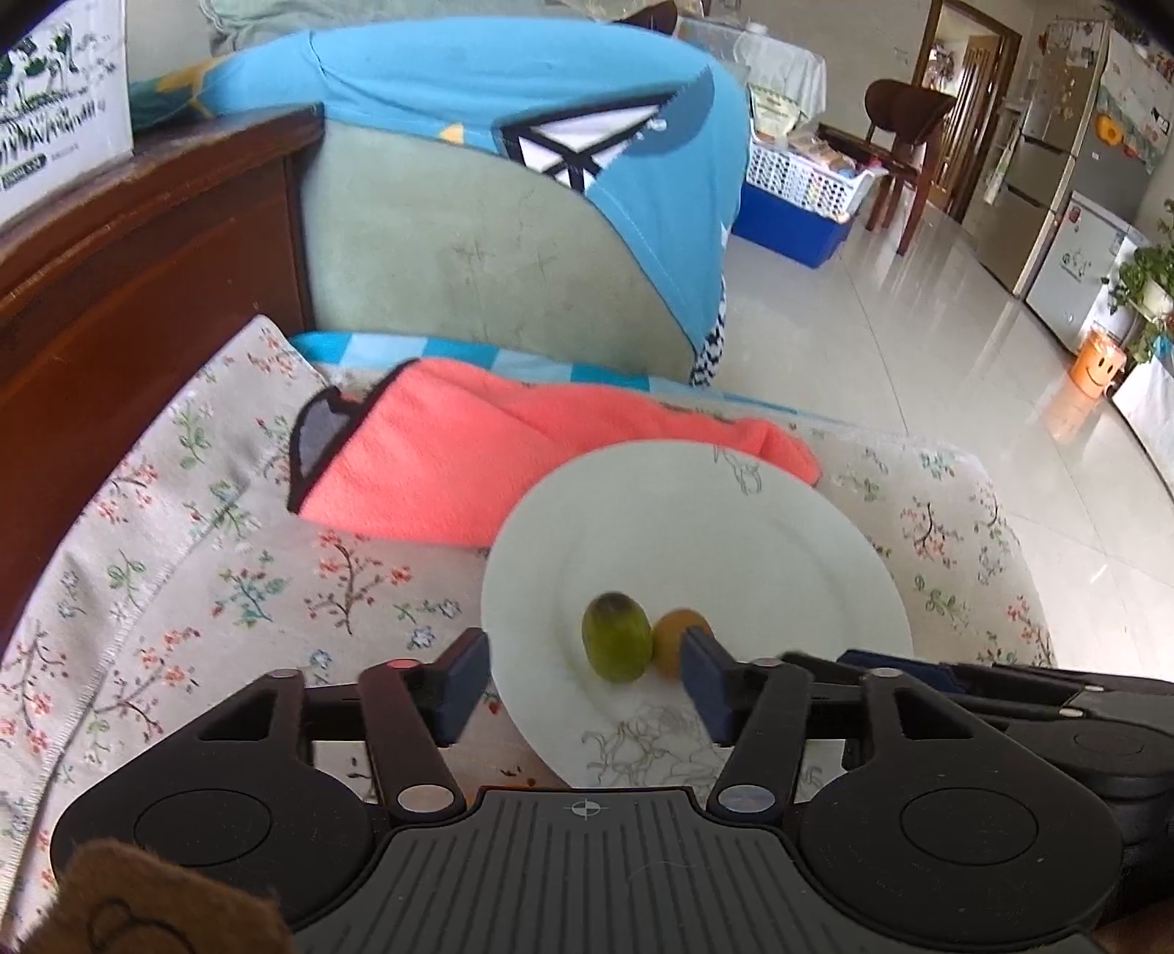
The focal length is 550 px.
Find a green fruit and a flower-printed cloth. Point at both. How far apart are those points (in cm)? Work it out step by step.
Green fruit: at (617, 634), depth ≈ 20.3 cm
Flower-printed cloth: at (185, 584), depth ≈ 22.0 cm
Offset across the image ≈ 21.5 cm
Depth offset = 22.0 − 20.3 = 1.7 cm
Distance = √(offset across the image² + depth offset²) = √(21.5² + 1.7²) = 21.6 cm
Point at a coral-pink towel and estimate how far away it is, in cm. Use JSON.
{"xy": [446, 445], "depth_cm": 26.9}
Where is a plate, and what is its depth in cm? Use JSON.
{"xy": [706, 528], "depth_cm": 27.8}
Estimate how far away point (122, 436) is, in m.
0.222
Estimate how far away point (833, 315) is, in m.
1.313
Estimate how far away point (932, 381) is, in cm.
118.4
